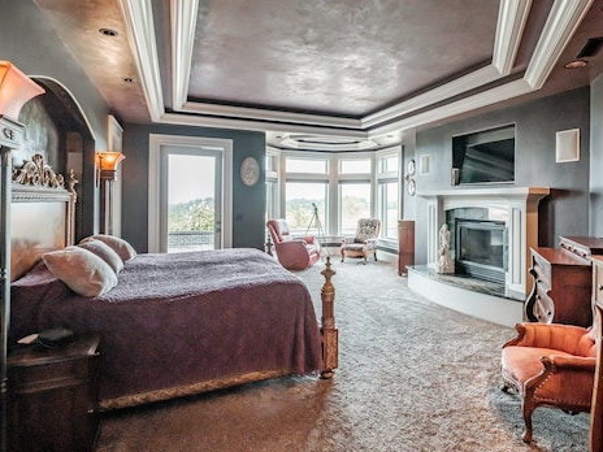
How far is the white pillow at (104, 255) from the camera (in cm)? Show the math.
Endpoints: (84, 239), (122, 269)
Physical size ≈ 39.7 cm
Size in the image = √((122 − 84)² + (269 − 239)²) = 48 px
Focal length ≈ 370 px
Distance = focal length × physical size / size in the image = 370 × 39.7 / 48 = 306.0 cm
